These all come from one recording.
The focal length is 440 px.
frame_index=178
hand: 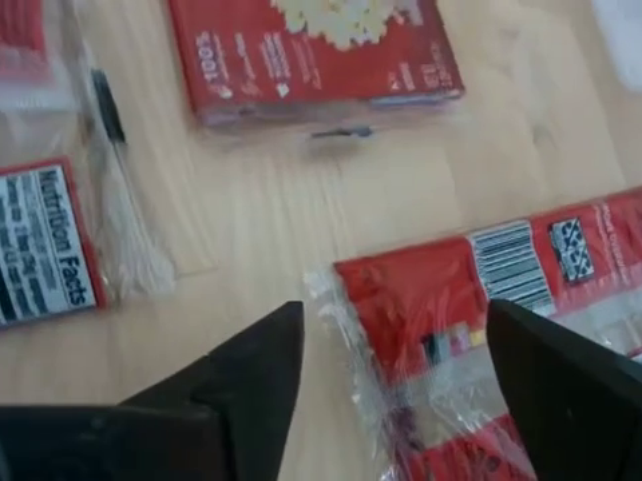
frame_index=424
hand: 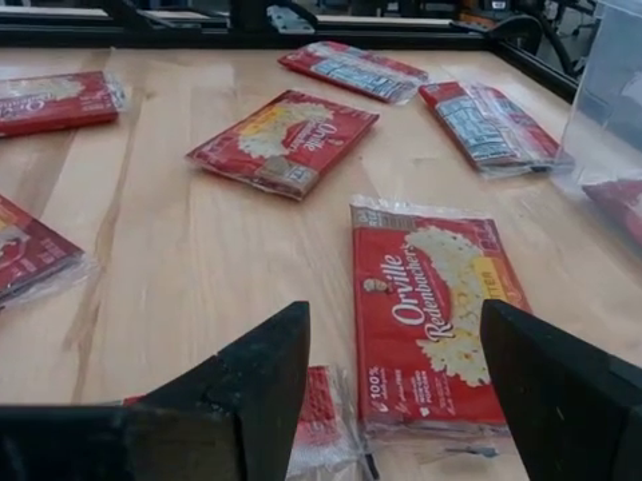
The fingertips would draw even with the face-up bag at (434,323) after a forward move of 102 mm.
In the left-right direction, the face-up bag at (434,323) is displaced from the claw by 32 mm right.
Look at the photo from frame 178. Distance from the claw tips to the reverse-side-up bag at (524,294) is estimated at 65 mm.
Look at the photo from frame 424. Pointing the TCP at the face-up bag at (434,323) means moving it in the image down.
